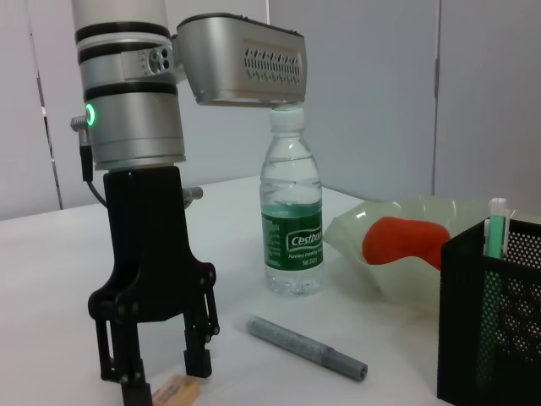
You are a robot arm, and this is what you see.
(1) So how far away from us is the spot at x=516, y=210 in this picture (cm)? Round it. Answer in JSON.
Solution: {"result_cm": 58}
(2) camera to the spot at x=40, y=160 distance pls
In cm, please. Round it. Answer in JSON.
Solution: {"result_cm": 84}
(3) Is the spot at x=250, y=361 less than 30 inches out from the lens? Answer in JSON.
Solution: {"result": true}
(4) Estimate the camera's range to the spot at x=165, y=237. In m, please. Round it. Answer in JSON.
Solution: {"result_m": 0.30}
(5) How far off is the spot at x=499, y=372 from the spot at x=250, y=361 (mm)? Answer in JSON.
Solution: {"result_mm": 177}
